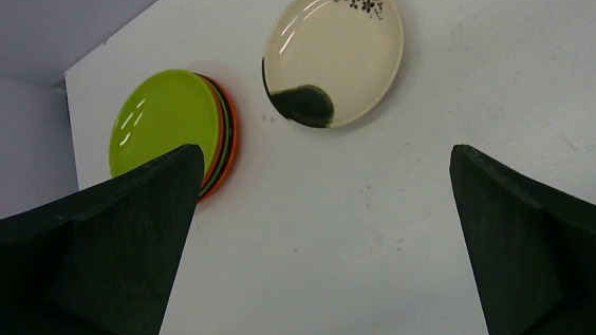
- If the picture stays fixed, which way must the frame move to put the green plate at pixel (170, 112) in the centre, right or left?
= left
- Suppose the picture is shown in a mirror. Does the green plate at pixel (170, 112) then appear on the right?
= yes
